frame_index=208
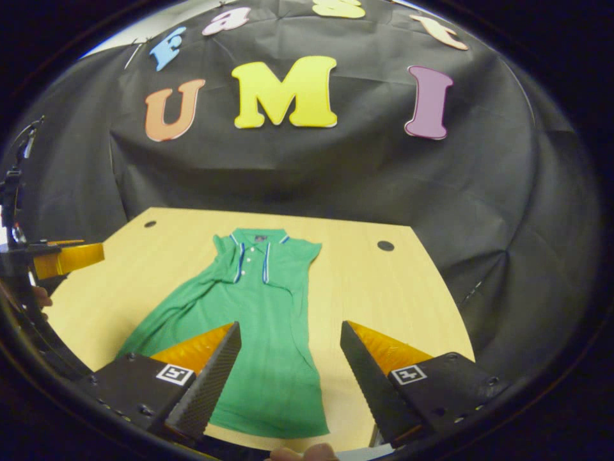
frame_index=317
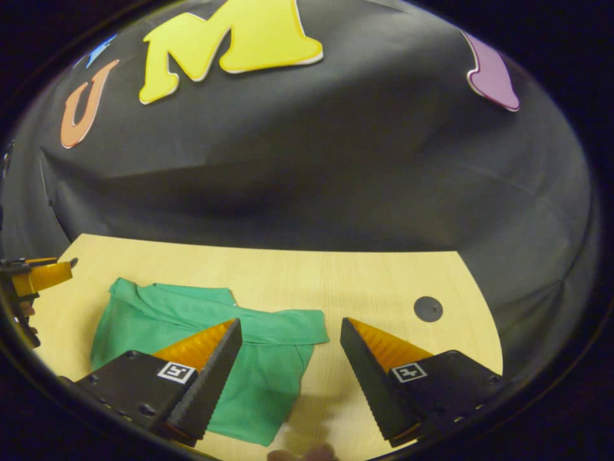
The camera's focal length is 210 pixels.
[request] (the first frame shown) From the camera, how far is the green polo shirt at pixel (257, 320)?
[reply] 13.0 inches
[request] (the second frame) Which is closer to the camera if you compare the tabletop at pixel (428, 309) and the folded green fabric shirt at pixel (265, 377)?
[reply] The folded green fabric shirt
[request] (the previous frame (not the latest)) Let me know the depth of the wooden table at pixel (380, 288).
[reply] 16.7 inches
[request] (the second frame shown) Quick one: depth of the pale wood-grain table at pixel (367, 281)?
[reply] 12.5 inches
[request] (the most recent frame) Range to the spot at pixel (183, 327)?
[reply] 8.4 inches
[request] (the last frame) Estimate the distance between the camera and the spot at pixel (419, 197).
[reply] 12.1 inches
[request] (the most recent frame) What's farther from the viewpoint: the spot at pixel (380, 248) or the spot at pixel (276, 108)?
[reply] The spot at pixel (380, 248)
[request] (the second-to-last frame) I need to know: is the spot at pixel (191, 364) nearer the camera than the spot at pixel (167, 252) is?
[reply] Yes
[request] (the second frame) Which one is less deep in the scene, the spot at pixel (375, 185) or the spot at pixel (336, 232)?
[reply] The spot at pixel (375, 185)
